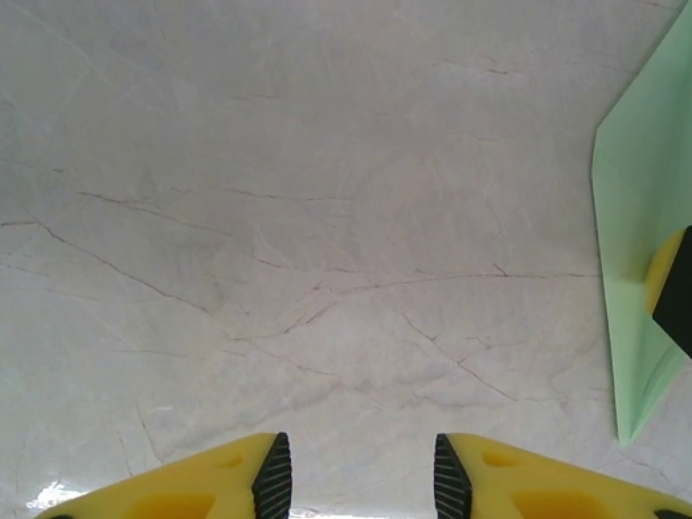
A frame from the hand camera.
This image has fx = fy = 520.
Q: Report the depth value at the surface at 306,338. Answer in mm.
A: Looks like 187 millimetres.
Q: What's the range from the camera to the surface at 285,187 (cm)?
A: It's 18.4 centimetres away.
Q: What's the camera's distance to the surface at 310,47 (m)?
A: It's about 0.185 metres away.
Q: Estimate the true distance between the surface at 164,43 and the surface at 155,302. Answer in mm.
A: It comes to 86 millimetres.
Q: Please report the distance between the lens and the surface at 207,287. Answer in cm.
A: Close to 17.8 centimetres.
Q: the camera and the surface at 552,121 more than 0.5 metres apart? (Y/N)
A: N
